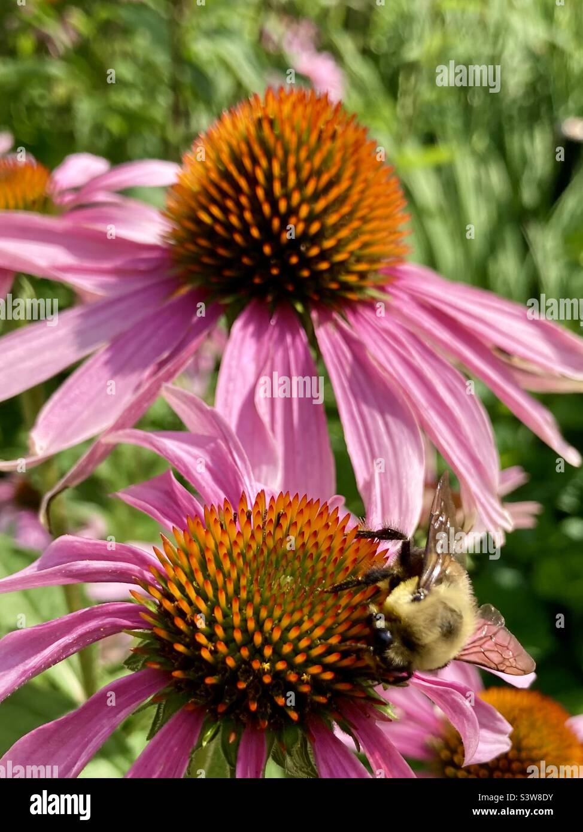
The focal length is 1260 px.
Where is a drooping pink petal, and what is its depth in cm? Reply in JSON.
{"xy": [375, 429], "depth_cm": 16.0}
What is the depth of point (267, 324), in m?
0.168
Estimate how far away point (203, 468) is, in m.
0.137
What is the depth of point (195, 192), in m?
0.178
